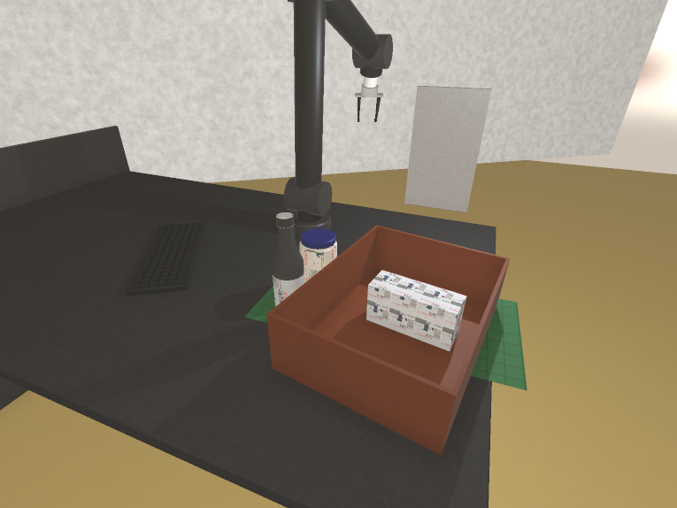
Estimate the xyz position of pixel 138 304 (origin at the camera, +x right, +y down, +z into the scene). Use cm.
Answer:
(-43.5, 11.0, 79.2)

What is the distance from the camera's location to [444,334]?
665 mm

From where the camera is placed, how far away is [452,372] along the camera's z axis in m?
0.632

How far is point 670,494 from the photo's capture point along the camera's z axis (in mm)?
1116

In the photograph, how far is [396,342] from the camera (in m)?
0.695

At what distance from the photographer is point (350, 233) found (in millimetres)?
1115

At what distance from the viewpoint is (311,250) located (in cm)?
76.8

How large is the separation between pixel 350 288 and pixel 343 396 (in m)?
0.298

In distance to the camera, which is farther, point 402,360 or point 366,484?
point 402,360

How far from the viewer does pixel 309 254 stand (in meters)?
0.772

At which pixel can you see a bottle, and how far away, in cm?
(286, 260), 65.8 cm

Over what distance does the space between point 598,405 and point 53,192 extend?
2.214 m

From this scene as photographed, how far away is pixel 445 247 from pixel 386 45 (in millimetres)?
773

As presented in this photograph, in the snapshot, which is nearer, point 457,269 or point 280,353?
point 280,353

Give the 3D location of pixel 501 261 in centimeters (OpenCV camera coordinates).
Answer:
(33.3, 1.6, 75.2)

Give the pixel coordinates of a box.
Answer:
[415,309]

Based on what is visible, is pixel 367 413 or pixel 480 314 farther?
pixel 480 314

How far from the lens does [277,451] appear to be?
50.4cm

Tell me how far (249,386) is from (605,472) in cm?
125.0
